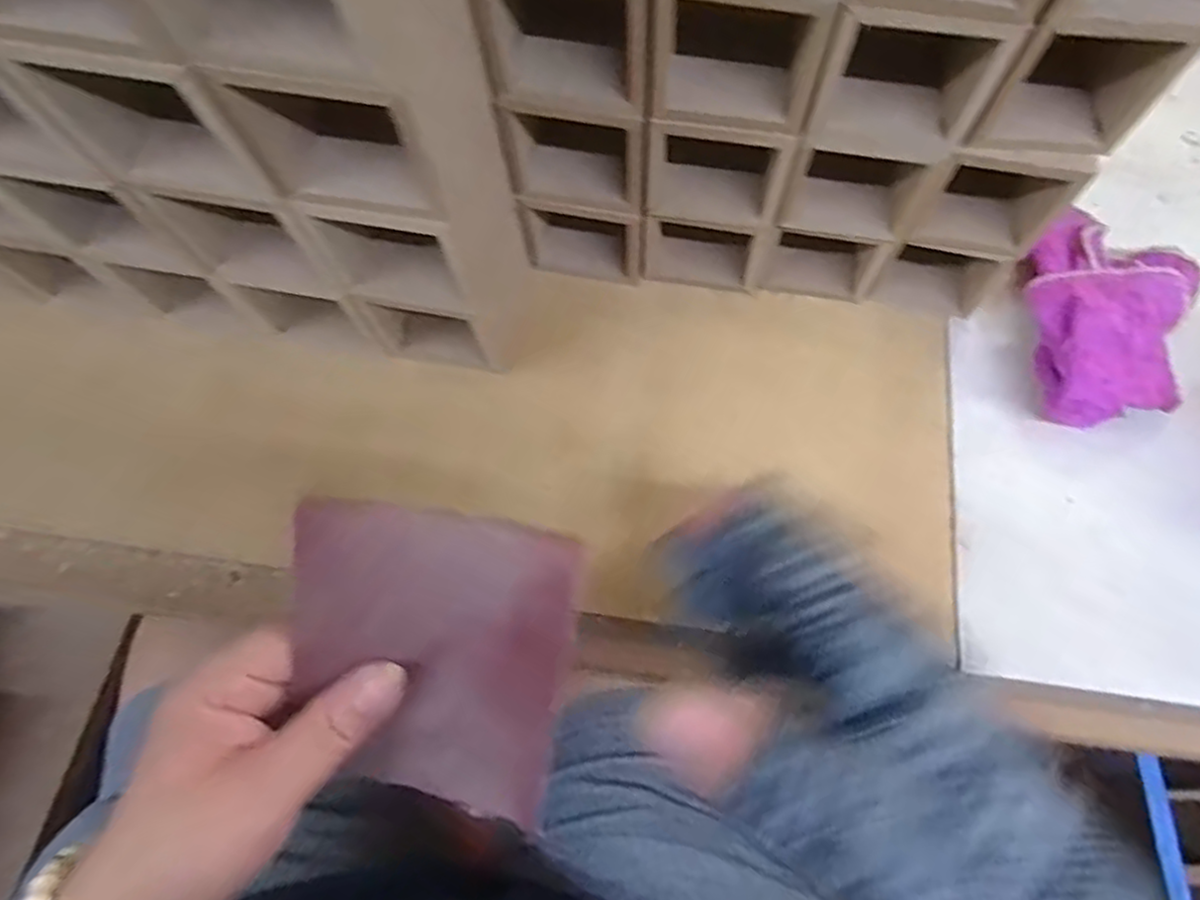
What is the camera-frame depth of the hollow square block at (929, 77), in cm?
26.5
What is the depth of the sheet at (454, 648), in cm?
23.2
